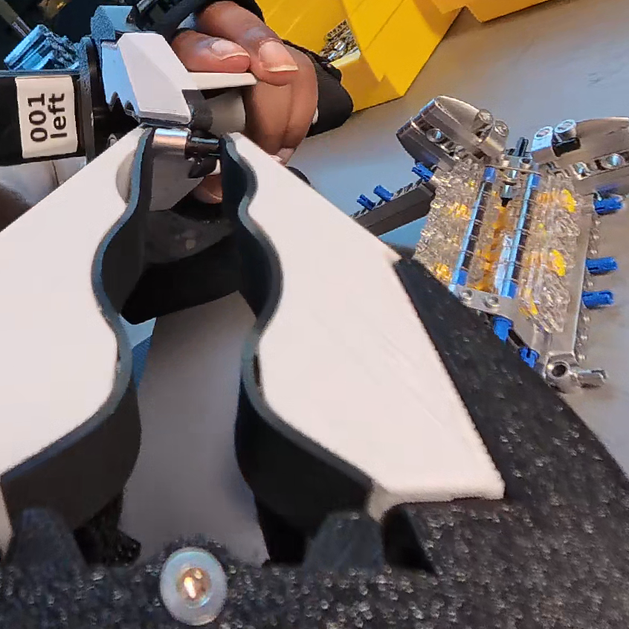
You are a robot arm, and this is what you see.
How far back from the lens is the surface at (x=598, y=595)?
6.7 cm
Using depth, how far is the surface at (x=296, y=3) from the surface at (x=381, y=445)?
64.7 cm
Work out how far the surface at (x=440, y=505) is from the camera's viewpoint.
7.1 cm
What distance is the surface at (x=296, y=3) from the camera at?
61.3 cm
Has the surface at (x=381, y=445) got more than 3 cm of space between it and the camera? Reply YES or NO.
YES
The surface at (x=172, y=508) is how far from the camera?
29.6 cm
